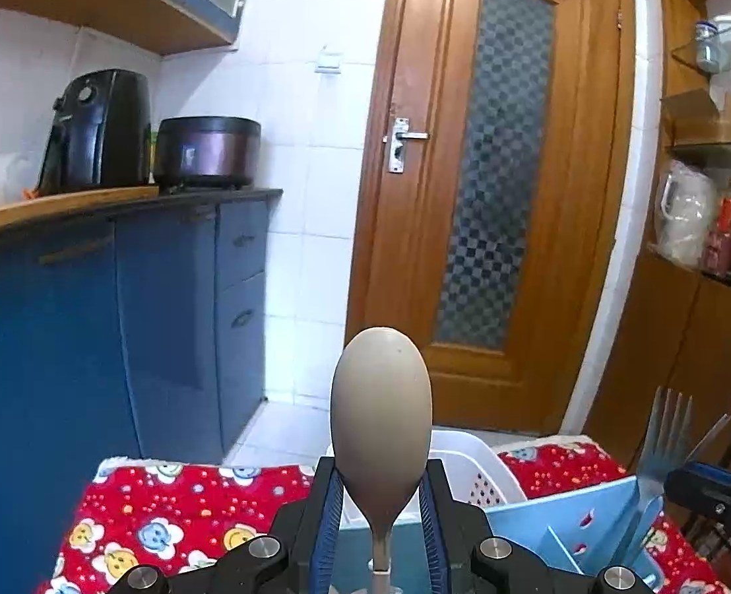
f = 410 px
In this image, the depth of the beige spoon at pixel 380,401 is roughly 0.10 m.
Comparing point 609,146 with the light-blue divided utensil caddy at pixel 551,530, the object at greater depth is point 609,146.
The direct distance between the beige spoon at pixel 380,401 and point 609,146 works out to 1.43 m.
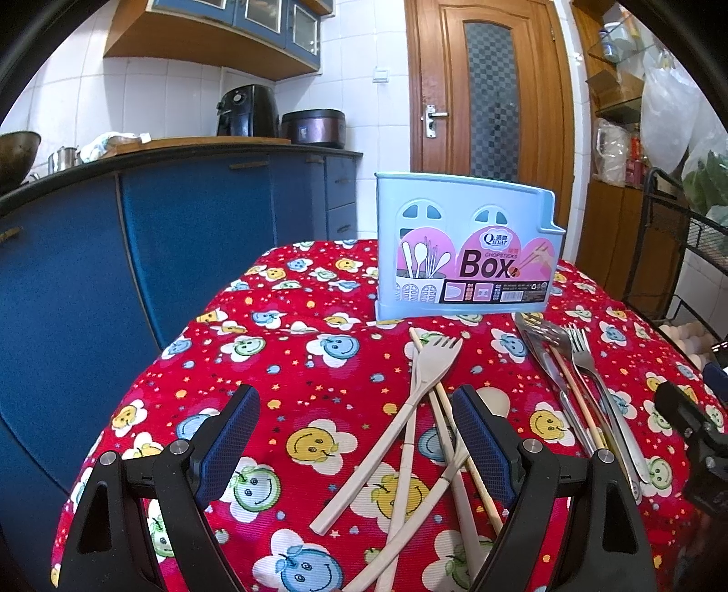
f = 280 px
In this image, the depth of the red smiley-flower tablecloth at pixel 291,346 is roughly 0.21 m.
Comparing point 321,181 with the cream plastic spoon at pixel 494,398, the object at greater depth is point 321,181.
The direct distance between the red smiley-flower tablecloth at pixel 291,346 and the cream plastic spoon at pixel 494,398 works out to 0.15 m.
